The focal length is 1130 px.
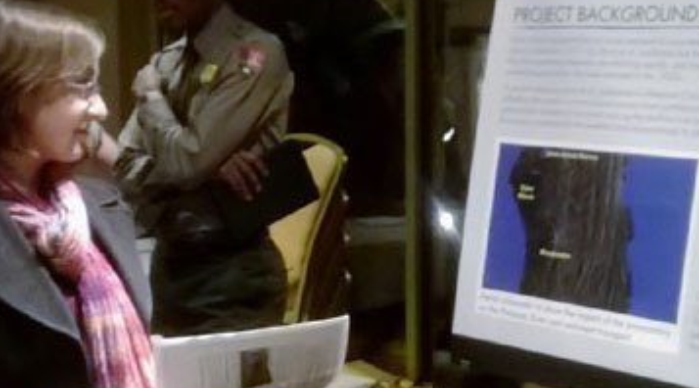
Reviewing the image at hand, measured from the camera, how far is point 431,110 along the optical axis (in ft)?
11.9

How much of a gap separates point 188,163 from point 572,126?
3.70 feet

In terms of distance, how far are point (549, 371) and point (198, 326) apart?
1.13 metres

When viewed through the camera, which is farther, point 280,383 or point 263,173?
point 263,173

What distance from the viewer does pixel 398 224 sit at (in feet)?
12.4

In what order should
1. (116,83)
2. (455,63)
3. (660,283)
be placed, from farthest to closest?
(116,83) > (455,63) > (660,283)

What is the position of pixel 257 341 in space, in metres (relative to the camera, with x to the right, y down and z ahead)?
(-0.12, 0.20, 1.52)

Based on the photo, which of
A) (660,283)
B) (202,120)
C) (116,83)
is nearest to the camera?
(660,283)

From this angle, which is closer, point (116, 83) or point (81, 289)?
point (81, 289)

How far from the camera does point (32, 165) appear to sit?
5.24ft

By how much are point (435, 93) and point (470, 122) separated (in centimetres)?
16

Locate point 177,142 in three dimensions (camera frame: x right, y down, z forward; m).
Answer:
(-0.38, -0.12, 2.55)

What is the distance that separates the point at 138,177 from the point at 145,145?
8 cm

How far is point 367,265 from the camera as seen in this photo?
3.92 metres

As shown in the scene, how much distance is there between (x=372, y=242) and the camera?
3892mm

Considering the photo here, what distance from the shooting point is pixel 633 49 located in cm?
158

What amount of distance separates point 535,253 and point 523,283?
5 centimetres

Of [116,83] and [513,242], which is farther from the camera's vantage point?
[116,83]

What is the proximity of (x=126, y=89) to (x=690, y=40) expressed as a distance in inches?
127

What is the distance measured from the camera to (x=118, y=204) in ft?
5.72

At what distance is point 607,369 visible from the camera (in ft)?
5.17

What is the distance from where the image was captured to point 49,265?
155cm

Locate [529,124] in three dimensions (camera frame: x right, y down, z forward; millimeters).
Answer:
(273, -105, 1709)
